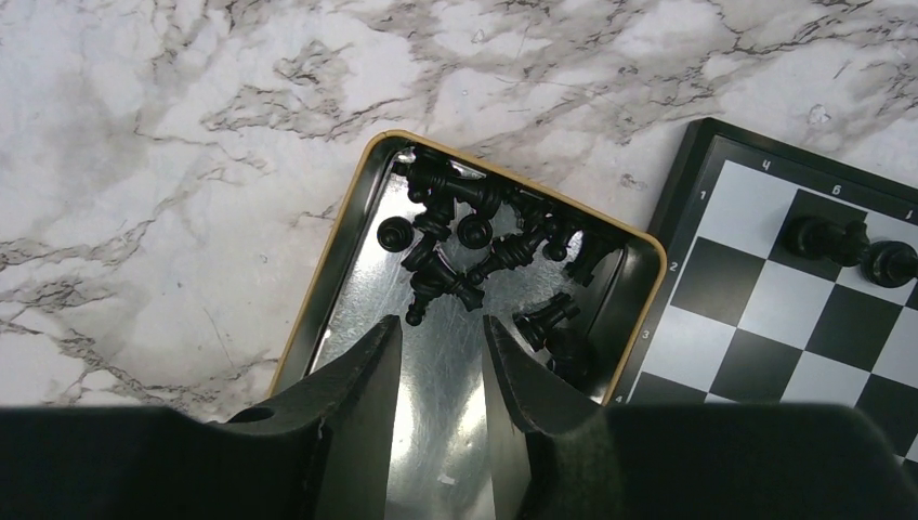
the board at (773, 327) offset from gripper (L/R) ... 14.2 centimetres to the right
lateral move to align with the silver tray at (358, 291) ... 4.1 centimetres to the left
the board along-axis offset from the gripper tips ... 2.7 centimetres
